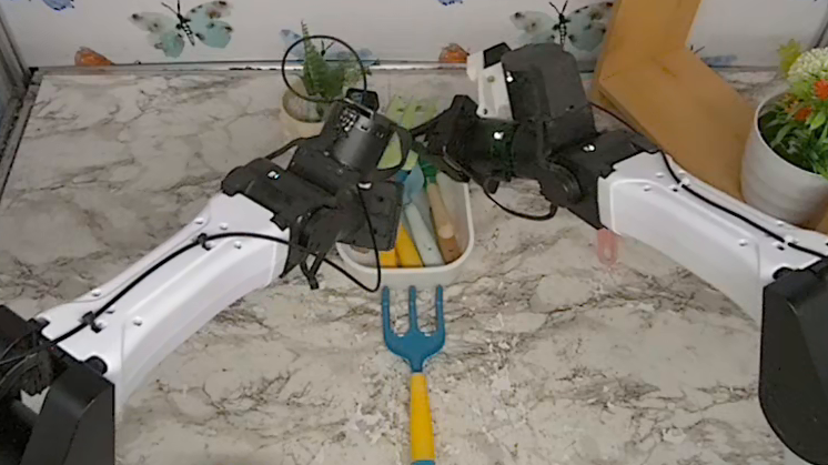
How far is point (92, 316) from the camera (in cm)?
48.8
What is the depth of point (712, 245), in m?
0.58
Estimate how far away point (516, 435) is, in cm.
89.7
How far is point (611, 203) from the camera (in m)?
0.67
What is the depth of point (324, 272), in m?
1.02
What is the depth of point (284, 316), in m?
0.98
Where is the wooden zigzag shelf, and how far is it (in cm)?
(694, 111), 108.9 cm
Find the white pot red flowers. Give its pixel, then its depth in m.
(827, 128), 0.841 m
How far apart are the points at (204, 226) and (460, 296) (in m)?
0.49
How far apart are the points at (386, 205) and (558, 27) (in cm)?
55.9
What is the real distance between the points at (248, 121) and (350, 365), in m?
0.40
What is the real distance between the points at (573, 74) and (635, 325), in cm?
39.7
